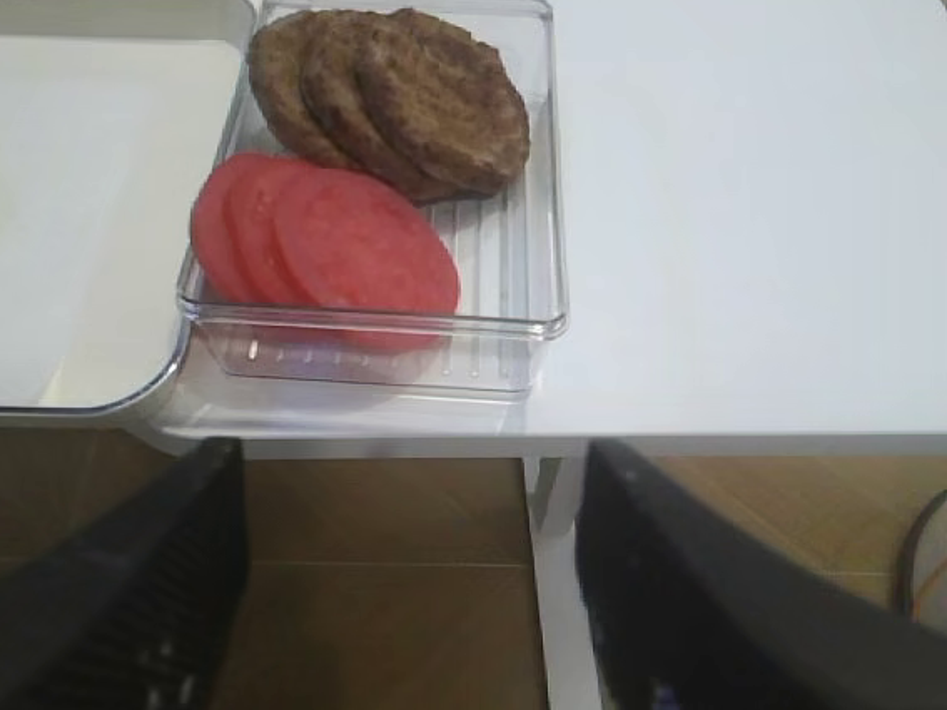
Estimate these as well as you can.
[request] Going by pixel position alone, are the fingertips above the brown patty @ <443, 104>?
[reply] no
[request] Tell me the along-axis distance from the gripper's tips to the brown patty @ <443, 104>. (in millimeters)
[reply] 252 mm
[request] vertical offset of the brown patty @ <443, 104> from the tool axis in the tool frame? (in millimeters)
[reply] up: 30 mm
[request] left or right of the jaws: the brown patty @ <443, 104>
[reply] right
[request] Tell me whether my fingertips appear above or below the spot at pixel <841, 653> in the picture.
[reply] above
